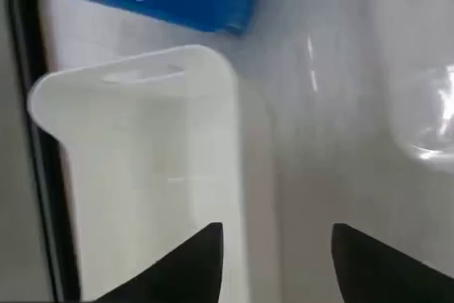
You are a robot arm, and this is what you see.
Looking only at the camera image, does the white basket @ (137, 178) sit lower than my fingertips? Nope.
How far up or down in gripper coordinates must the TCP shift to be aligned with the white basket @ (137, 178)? Down 1.4 in.
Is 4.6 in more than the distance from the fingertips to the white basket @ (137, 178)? Nope.
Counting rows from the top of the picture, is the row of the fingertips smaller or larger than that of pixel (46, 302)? Smaller.
